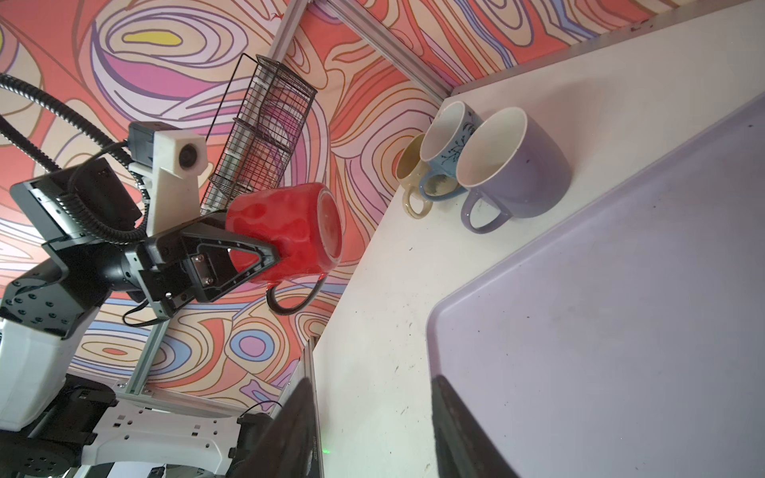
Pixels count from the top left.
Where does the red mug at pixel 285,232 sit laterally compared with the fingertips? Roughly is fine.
It comes to 0.07m left.
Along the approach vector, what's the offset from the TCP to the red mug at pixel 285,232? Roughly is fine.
About 0.15m, forward only.
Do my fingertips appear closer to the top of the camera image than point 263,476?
Yes.
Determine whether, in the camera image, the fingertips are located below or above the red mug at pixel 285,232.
In the camera image, the fingertips are below the red mug at pixel 285,232.
